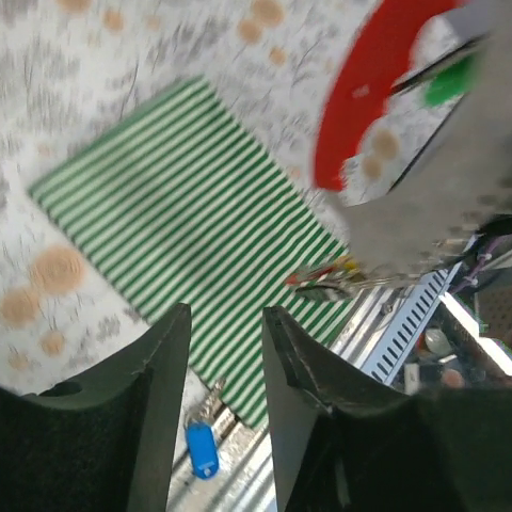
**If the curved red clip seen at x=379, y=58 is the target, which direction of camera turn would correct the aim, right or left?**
Right.

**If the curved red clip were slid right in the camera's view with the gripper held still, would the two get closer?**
No.

